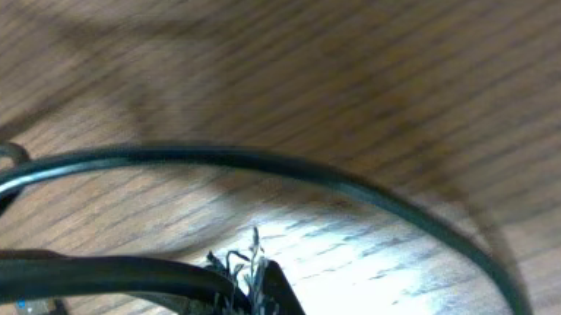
> Give me the range from the camera to pixel 260,301.
78 mm
> Measure pixel 427,206 to pixel 295,123, straight line.
40 mm
> Estimate the camera's range to pixel 557,277.
127 mm
> If I'm looking through this camera, how far away is pixel 329,302?
136 mm
